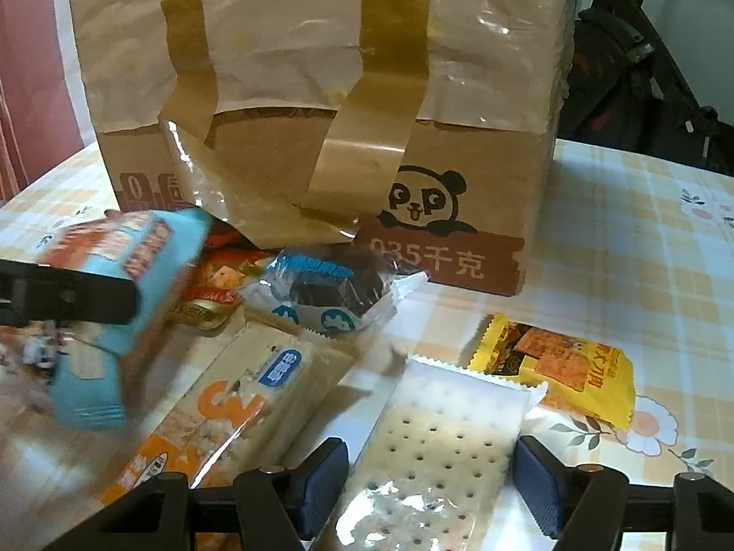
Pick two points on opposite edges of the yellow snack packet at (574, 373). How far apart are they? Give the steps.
Actual size: about 7.0 cm
Opposite edges: (479, 343), (635, 393)
Size in pixels = sqrt((635 - 479)^2 + (393 - 343)^2) = 164 px
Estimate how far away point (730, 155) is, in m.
0.854
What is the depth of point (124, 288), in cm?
15.3
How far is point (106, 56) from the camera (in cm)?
18.7
